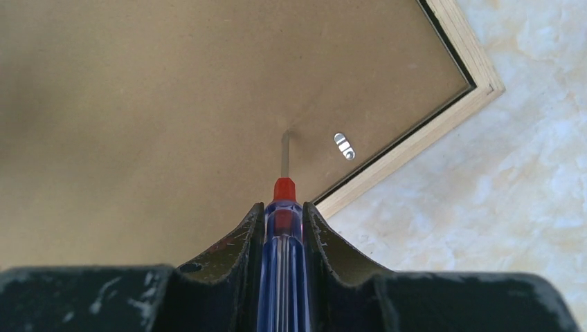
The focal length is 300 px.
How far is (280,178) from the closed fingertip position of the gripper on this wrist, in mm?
22

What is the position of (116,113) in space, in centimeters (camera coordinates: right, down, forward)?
(-13.5, -4.2, 22.6)

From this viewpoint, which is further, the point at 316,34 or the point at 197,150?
the point at 197,150

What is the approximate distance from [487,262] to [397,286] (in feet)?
0.984

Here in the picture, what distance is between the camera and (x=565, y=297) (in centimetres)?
28.2

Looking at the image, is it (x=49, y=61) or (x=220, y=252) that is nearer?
(x=220, y=252)

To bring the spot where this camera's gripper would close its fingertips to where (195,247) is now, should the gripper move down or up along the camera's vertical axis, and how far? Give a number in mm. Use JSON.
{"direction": "down", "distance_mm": 47}

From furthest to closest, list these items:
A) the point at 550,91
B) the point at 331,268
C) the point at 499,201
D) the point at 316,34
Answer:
the point at 499,201
the point at 550,91
the point at 316,34
the point at 331,268

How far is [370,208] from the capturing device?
0.836 ft

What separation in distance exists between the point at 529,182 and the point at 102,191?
0.352 meters

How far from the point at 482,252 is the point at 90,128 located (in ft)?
1.139

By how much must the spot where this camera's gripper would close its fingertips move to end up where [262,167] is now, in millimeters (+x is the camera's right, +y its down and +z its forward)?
(-20, -21, 84)

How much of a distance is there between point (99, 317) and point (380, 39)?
220 millimetres

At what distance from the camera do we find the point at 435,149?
0.240 m

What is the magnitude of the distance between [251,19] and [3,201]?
0.252m

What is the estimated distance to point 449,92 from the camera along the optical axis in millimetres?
217

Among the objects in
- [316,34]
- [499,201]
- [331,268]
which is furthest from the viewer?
[499,201]

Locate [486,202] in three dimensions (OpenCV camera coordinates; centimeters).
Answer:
(16.5, 2.9, 25.3)

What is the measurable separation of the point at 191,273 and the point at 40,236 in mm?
271

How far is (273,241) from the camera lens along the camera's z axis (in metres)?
0.126

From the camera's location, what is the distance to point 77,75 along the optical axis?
21.8cm

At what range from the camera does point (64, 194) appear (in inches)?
9.47

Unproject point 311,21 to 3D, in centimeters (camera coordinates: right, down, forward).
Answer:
(1.2, -10.1, 20.4)

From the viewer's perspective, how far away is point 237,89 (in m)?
0.217

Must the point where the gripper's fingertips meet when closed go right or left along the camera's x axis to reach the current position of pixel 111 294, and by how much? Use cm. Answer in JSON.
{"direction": "left", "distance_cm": 1.6}

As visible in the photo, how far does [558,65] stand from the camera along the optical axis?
0.221 m

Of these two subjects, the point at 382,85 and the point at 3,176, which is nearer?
the point at 382,85
